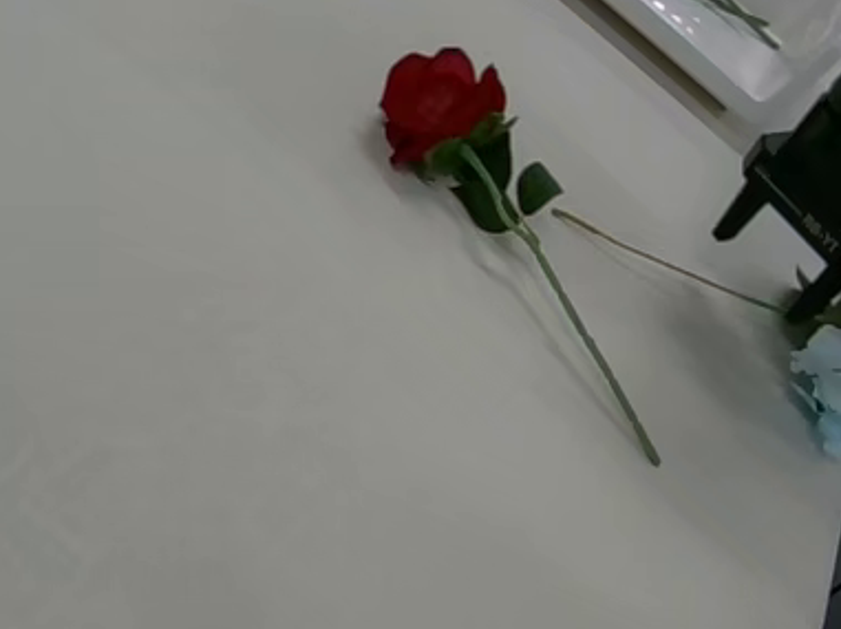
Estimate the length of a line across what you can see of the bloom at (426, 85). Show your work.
Physical size ≈ 6.3 cm
Edge pixels: (409, 53), (455, 137)
Size in pixels = √((455 - 409)² + (137 - 53)²) = 96 px
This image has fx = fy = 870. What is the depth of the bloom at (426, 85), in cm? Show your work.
Depth = focal length × physical size / size in pixels = 870 × 6.3 / 96 = 57.1 cm
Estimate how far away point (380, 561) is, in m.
0.442
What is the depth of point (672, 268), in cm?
67.3
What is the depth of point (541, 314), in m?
0.584
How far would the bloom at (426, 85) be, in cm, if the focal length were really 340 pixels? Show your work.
Depth = focal length × physical size / size in pixels = 340 × 6.3 / 96 = 22.3 cm
